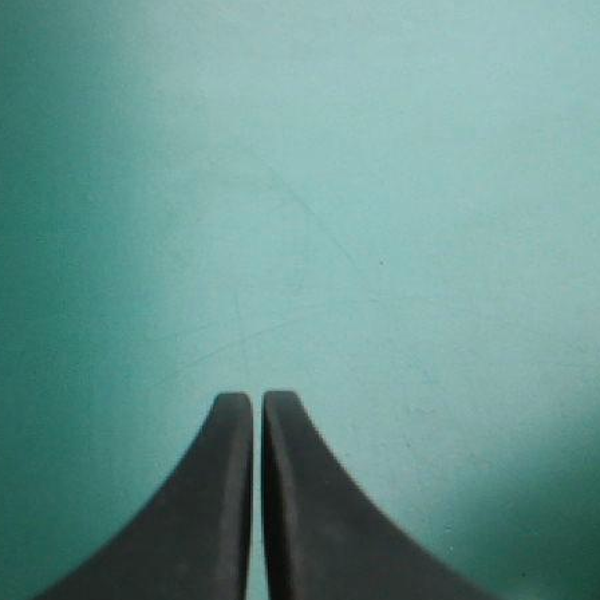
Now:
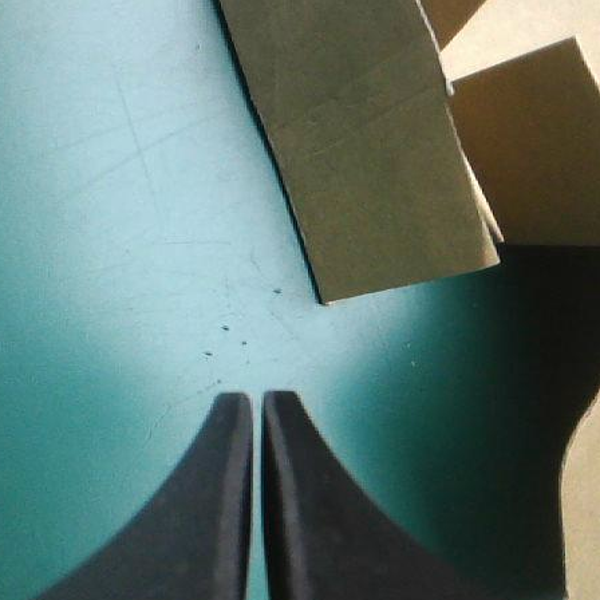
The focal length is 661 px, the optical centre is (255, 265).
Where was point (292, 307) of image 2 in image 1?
hidden
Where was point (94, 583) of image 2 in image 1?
on the gripper
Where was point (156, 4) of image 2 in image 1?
[270, 240]
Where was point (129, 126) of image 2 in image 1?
[239, 322]
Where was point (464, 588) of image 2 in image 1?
on the gripper
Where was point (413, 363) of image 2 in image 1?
[453, 548]
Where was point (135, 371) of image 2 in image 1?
hidden
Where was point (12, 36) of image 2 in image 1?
[169, 255]
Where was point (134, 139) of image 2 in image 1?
[241, 332]
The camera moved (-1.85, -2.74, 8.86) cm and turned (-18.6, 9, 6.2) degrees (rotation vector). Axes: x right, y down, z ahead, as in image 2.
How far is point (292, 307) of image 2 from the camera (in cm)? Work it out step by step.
Match in image 1: hidden, so can't triangulate
Estimated depth ≈ 30.5 cm
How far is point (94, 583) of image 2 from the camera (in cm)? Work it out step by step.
Match in image 1: it moves with the camera, so can't triangulate
Estimated depth ≈ 6.4 cm
